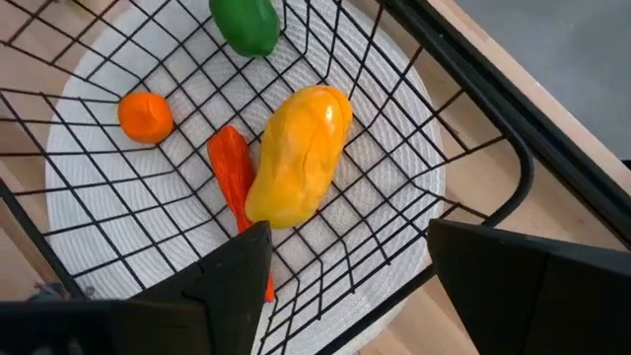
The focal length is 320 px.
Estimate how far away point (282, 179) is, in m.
0.23
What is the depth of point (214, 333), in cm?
6.2
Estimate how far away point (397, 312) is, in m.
0.27
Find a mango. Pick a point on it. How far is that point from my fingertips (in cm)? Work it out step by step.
Where the fingertips would meet: pixel (351, 233), depth ≈ 10.9 cm
Mango: pixel (295, 156), depth ≈ 22.7 cm
Ahead = object depth − fingertip depth = 22.7 − 10.9 = 11.8 cm
Right of the fingertips ≈ -2.8 cm
Down from the fingertips ≈ -3.4 cm
Total distance = √(ahead² + right² + down²) = √(11.8² + (-2.8)² + (-3.4)²) = 12.6 cm
